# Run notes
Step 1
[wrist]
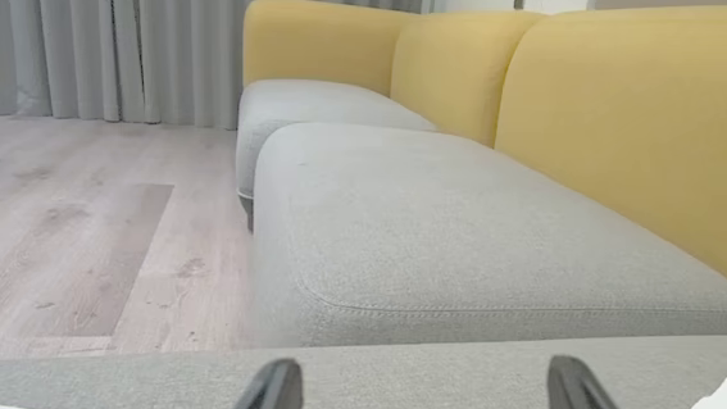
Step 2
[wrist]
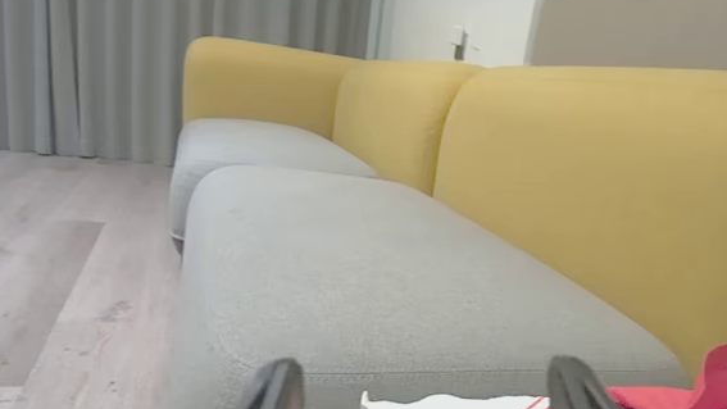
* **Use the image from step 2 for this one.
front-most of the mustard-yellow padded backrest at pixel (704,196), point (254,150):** mustard-yellow padded backrest at pixel (704,196)
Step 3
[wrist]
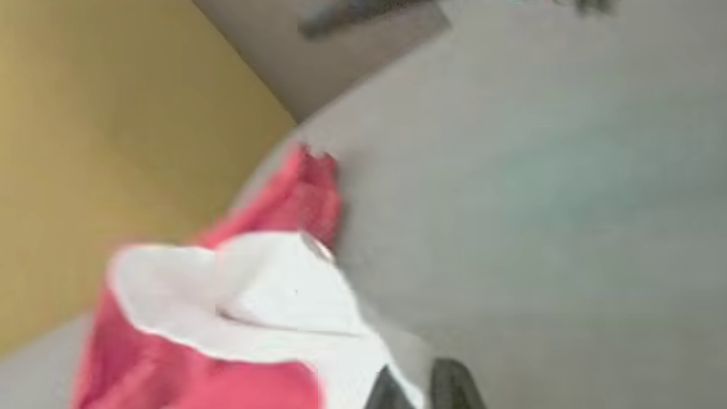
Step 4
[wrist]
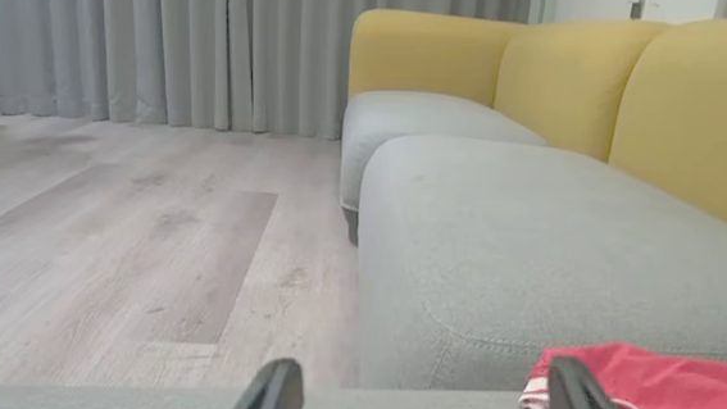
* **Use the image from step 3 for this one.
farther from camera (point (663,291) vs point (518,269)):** point (518,269)
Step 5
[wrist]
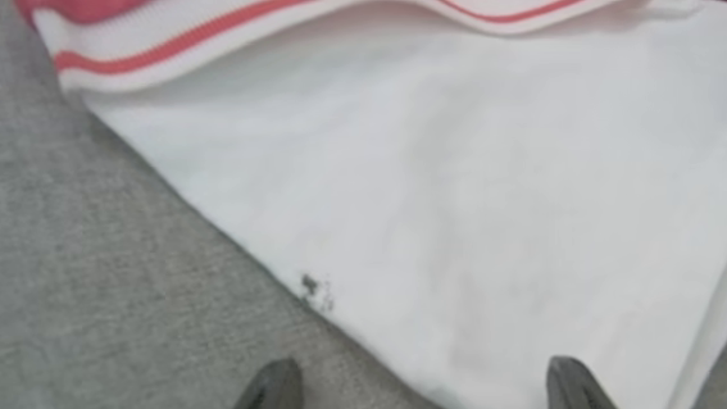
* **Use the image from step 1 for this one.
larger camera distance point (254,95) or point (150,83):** point (150,83)
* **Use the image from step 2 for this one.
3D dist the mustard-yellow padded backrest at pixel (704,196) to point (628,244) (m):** 0.14
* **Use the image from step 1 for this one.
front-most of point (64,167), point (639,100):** point (639,100)
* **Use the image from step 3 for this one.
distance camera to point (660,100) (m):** 0.32
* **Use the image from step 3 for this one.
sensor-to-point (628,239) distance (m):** 0.26
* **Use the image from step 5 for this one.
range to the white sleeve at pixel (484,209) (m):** 0.13
